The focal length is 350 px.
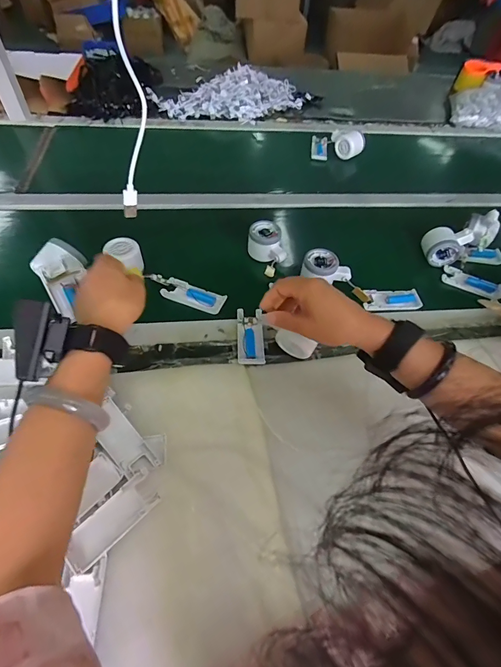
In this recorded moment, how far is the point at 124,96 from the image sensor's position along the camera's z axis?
936 mm

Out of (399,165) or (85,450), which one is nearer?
(85,450)

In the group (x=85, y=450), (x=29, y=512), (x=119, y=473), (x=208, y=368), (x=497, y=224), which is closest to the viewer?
(x=29, y=512)

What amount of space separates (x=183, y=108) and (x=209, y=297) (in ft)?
2.176

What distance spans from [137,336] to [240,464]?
0.786 feet

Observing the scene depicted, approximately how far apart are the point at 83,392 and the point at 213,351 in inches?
9.42

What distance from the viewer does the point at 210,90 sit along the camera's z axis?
93.4 cm

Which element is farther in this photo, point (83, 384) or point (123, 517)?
point (123, 517)

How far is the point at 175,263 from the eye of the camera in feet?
2.777

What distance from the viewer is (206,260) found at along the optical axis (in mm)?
822

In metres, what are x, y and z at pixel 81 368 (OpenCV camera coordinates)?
(-0.147, 0.031, 0.303)

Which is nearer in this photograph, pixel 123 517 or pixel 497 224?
pixel 123 517

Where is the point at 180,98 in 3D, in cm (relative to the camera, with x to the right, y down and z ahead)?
(-19.2, -64.2, 95.1)

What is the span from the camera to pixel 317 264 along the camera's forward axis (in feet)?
1.932

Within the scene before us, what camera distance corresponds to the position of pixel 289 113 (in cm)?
103.8

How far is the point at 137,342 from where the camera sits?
0.513m

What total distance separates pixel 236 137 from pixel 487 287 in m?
0.729

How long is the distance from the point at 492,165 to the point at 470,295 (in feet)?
2.479

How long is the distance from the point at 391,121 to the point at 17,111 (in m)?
0.974

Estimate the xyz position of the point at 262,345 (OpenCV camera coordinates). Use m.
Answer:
(0.018, 0.018, 0.519)

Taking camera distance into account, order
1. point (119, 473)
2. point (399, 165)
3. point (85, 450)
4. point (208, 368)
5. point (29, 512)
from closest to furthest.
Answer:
point (29, 512) < point (85, 450) < point (119, 473) < point (208, 368) < point (399, 165)

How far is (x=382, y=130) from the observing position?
1002 millimetres

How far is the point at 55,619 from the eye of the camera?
0.205 meters
